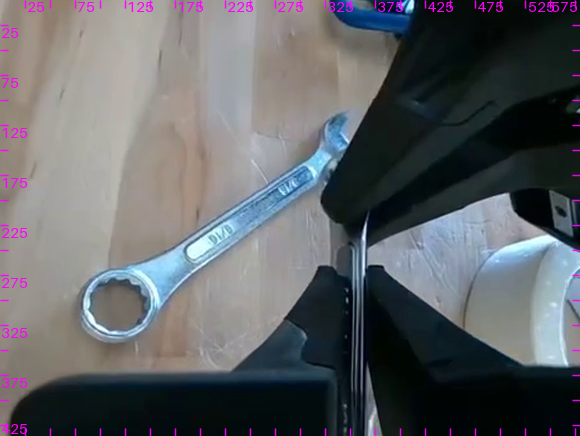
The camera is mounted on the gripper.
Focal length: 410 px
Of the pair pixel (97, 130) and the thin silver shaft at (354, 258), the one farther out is pixel (97, 130).
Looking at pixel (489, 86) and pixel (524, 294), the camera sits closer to pixel (489, 86).
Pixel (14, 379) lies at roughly 11.5 centimeters from the camera.
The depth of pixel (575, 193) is 11.4 centimeters.
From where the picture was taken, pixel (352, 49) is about 20.7 centimeters away.
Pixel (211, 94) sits 16.6 centimeters from the camera.
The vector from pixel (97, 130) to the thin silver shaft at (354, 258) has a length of 10.2 centimeters.
